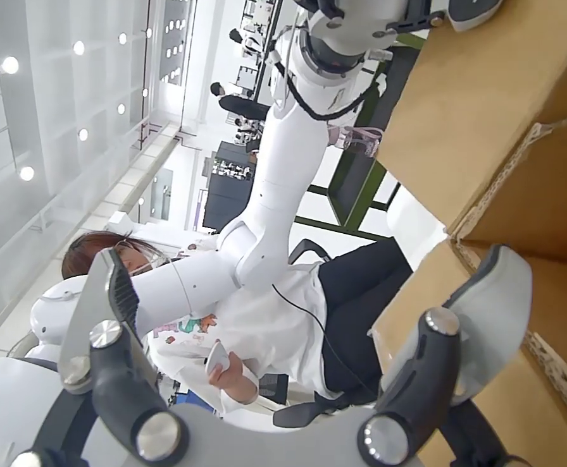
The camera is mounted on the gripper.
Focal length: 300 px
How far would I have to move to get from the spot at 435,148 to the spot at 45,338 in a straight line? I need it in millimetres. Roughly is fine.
490
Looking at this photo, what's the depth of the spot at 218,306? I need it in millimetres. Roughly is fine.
755
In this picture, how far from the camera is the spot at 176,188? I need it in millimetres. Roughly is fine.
6429
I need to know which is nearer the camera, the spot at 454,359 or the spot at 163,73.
spot at 454,359
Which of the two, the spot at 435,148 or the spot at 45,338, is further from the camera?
spot at 45,338
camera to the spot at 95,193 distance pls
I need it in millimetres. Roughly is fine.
5775
